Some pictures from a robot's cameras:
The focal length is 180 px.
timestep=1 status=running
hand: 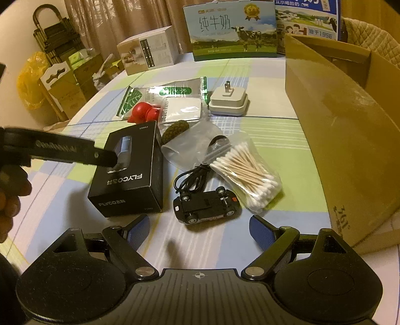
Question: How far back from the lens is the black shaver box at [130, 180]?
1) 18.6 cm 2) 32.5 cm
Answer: 1

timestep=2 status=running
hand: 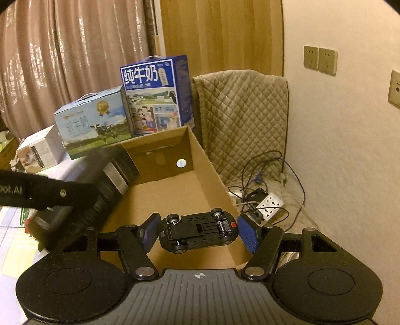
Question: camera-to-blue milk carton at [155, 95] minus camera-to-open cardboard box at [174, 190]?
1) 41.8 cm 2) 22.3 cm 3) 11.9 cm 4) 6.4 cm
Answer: 3

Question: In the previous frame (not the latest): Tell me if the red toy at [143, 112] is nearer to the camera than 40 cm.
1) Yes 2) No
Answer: 1

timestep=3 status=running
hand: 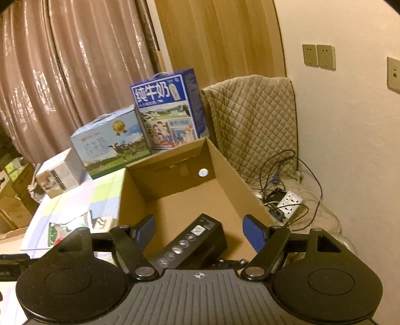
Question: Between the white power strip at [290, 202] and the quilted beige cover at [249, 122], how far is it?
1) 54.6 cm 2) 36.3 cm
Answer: 2

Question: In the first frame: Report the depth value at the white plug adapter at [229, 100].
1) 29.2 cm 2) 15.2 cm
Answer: 1

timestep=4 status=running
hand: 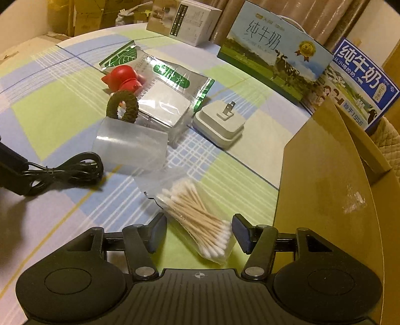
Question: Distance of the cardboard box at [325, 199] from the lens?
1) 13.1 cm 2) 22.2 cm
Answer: 1

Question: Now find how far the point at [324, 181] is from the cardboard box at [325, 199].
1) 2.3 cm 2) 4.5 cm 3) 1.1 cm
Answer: 1

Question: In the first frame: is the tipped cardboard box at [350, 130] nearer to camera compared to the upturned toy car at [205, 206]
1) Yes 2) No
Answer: 1

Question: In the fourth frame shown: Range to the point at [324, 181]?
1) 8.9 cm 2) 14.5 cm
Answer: 2

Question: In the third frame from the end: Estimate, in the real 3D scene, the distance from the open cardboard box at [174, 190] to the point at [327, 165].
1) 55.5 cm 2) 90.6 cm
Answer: 1

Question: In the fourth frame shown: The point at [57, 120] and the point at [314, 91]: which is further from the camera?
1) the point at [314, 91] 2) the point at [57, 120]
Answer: 1

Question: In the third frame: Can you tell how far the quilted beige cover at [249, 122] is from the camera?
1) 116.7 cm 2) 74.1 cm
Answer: 2

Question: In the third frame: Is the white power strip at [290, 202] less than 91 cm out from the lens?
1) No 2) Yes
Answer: 2

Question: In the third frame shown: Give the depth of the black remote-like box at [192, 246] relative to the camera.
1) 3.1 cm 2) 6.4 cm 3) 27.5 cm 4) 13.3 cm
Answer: 3

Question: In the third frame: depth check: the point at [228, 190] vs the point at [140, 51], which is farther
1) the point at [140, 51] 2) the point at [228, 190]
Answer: 1

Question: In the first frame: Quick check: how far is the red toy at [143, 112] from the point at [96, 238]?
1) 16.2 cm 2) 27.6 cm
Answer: 2

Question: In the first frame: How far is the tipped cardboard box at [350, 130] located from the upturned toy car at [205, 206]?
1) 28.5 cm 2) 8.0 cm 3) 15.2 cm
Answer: 3

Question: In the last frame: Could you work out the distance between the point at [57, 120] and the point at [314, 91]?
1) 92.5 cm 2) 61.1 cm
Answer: 2

